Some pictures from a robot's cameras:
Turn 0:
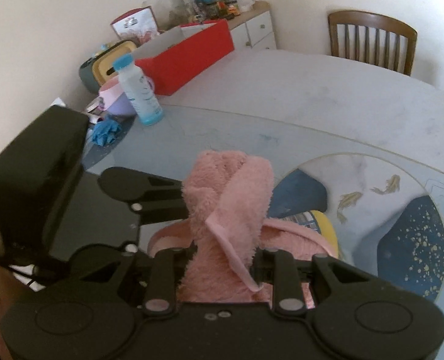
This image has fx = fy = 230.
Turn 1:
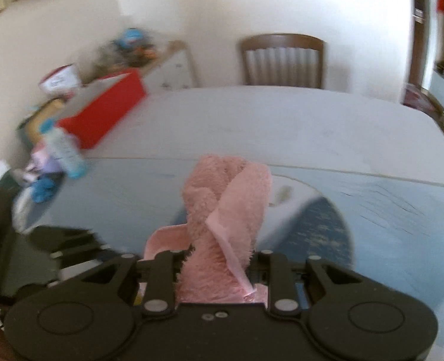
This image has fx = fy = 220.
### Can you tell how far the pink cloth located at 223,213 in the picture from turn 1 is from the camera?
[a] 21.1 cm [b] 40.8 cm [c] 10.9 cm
c

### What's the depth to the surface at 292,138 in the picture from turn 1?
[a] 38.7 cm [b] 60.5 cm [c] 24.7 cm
a

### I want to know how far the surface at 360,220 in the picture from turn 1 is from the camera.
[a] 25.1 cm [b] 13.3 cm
a

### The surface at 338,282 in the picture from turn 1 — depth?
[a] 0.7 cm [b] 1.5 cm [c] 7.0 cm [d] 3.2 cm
c

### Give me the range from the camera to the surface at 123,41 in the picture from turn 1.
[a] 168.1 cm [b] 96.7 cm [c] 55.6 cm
b

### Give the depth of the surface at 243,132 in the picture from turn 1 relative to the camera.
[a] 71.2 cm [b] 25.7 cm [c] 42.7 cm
c

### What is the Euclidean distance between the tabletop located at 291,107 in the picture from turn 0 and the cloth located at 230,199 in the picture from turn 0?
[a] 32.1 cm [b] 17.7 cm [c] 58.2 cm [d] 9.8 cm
a

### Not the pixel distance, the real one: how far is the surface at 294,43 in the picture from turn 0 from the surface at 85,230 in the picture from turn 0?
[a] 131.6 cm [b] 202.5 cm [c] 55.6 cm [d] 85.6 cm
a

